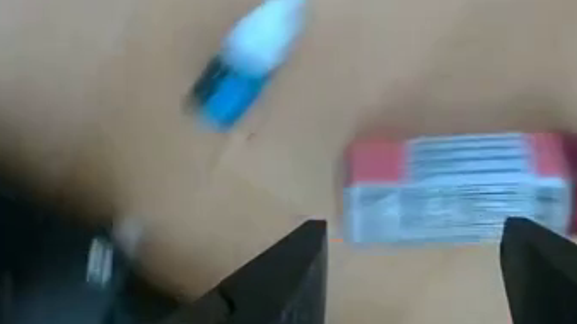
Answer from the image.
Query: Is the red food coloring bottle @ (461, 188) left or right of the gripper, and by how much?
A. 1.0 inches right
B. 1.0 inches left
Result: A
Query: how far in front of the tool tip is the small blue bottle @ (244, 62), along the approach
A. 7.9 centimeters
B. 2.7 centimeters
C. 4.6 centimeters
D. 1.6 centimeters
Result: A
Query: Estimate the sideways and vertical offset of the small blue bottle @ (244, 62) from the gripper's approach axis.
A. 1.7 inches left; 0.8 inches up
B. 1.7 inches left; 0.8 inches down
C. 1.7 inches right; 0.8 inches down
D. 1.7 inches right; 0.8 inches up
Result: A
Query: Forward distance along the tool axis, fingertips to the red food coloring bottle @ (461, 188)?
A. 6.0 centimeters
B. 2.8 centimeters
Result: A
